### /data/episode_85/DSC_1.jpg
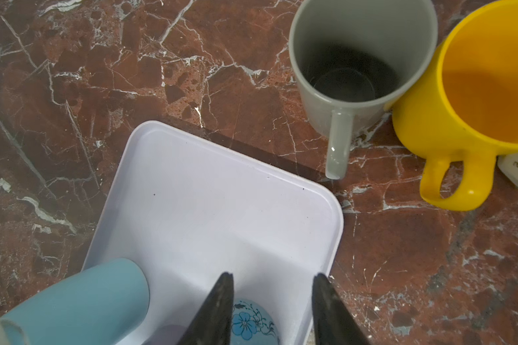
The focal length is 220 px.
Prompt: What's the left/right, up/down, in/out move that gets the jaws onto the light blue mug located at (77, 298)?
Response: Left 0.180 metres, down 0.120 metres, forward 0.071 metres.

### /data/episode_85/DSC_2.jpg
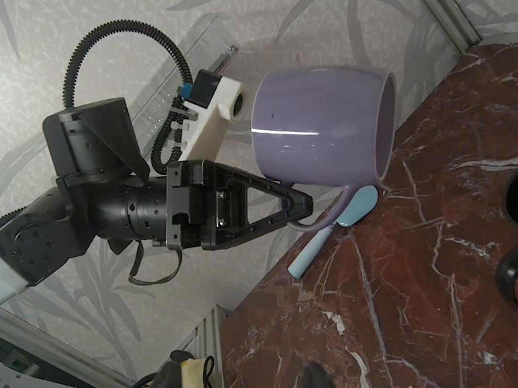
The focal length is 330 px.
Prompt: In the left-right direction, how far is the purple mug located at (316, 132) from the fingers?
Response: Right 0.059 metres.

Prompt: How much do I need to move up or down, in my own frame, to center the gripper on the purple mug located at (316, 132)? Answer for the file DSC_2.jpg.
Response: Up 0.018 metres.

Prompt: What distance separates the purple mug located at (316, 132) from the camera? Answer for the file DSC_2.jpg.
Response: Around 0.228 metres.

